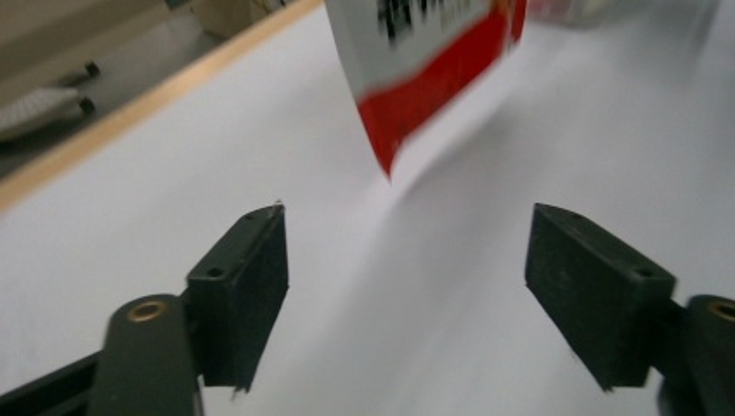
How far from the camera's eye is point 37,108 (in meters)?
1.45

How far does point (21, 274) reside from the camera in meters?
0.28

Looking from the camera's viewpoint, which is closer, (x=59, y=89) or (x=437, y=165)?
(x=437, y=165)

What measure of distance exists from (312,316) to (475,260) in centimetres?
10.5

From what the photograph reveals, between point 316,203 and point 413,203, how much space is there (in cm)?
7.2

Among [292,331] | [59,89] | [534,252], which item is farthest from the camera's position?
[59,89]

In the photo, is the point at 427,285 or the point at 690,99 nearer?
the point at 427,285

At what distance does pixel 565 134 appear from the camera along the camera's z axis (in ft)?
0.95

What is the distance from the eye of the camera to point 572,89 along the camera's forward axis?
32.0 cm

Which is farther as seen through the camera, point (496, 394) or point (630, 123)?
point (630, 123)

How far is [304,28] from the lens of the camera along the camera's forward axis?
18.36 inches

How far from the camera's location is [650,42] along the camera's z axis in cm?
34.7

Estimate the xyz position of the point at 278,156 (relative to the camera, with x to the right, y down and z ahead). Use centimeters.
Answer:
(-7.7, -4.4, 32.0)

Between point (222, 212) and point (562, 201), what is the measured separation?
0.24 meters

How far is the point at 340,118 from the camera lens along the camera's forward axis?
34.1 centimetres

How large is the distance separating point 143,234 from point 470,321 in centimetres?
24.5

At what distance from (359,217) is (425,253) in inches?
2.16

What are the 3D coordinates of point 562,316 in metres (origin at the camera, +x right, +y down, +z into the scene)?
(0.046, 0.025, 0.088)

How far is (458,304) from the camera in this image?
8.55 inches

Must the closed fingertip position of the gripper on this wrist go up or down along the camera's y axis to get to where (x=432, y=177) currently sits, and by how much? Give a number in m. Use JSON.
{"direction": "up", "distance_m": 0.030}

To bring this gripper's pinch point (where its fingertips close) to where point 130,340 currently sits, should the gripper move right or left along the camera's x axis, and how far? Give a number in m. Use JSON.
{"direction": "left", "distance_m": 0.048}

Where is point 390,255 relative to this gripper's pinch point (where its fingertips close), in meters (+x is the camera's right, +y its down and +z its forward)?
(0.005, 0.023, 0.131)

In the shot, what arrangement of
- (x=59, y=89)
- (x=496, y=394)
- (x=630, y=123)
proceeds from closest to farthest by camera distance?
1. (x=496, y=394)
2. (x=630, y=123)
3. (x=59, y=89)

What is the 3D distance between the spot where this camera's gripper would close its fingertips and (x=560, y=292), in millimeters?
46

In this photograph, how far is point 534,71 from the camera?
0.34 meters

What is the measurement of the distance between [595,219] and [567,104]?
0.12 meters

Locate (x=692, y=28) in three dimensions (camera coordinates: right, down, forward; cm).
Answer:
(30.5, -16.9, 35.2)
